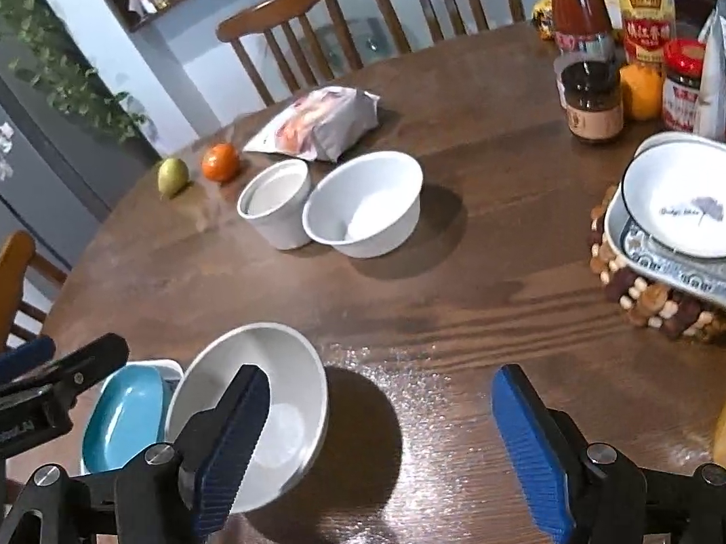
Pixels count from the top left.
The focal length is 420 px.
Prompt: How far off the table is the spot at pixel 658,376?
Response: roughly 0.0 cm

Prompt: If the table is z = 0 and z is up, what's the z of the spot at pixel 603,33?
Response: roughly 7.3 cm

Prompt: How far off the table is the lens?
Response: roughly 26.8 cm

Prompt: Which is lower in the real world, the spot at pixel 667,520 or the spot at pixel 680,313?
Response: the spot at pixel 680,313

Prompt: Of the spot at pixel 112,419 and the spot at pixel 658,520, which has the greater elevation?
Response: the spot at pixel 658,520

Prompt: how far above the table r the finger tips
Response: roughly 15.5 cm

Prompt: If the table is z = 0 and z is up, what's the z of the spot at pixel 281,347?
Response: roughly 5.0 cm

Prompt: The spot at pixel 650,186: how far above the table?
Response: roughly 4.5 cm

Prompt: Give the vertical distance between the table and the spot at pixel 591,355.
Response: roughly 0.0 cm

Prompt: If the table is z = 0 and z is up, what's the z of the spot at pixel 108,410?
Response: roughly 2.2 cm

